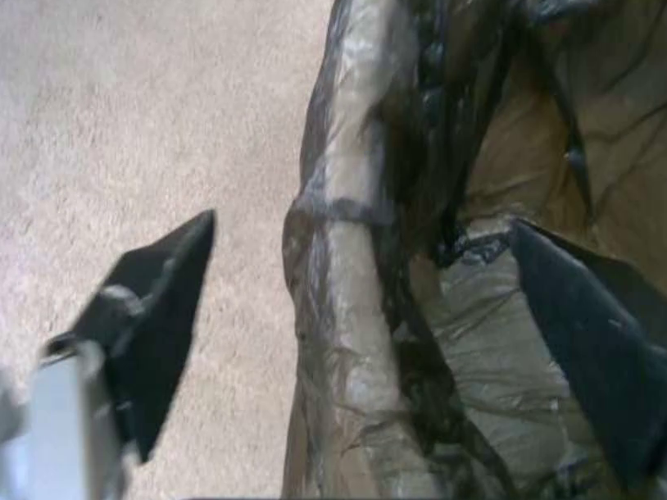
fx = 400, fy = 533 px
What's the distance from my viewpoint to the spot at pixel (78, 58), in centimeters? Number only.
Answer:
40.9
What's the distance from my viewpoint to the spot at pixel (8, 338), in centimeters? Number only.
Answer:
33.1
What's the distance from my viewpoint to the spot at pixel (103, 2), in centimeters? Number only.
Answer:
42.8
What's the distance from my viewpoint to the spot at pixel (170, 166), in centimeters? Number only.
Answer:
37.3
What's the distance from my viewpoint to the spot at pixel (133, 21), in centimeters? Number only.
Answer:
42.0
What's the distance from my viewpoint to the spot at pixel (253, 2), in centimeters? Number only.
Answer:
42.3
